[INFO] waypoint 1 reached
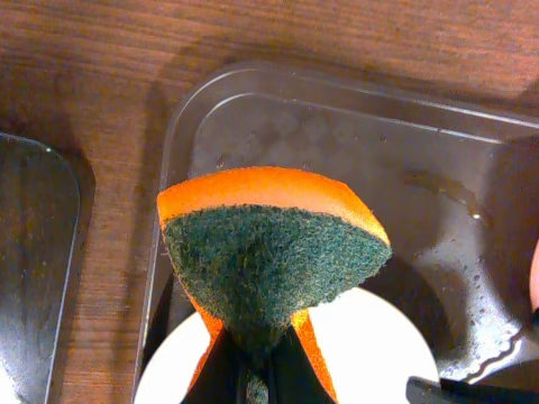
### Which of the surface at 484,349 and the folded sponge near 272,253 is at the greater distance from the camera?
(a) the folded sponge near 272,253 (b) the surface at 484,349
(b)

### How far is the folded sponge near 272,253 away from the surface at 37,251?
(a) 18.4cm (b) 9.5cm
(a)

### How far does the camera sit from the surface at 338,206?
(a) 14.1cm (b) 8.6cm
(b)

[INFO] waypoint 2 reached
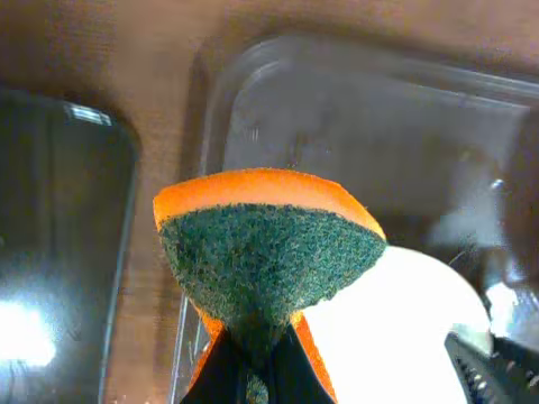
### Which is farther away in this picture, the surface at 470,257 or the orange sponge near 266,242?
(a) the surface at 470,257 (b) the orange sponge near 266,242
(a)

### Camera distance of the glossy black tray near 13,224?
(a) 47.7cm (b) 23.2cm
(b)

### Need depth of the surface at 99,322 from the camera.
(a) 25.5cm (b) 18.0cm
(a)

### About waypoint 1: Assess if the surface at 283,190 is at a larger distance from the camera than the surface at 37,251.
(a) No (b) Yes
(a)

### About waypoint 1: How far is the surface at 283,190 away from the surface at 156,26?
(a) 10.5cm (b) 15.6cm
(b)

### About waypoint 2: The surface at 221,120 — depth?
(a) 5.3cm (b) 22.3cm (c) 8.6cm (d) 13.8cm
(b)

